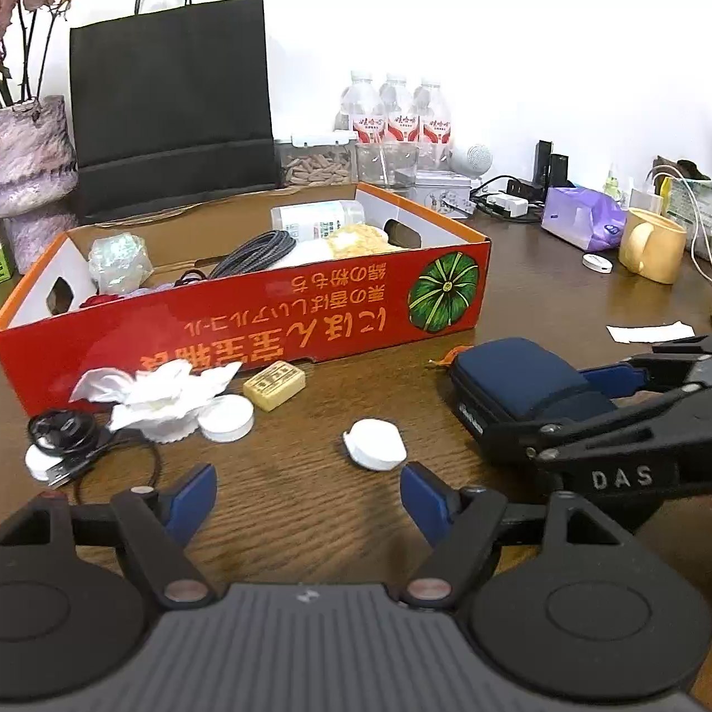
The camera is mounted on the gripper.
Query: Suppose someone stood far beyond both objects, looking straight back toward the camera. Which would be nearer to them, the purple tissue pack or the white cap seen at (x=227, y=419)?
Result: The purple tissue pack.
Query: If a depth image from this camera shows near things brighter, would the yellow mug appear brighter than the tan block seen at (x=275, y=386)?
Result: No.
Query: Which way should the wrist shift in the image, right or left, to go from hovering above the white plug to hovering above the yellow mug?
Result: Right.
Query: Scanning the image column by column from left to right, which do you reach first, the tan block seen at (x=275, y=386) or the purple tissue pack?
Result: The tan block.
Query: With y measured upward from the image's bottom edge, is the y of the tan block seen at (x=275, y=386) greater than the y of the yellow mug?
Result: No.
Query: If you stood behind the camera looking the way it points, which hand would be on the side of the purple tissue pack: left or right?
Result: Right.
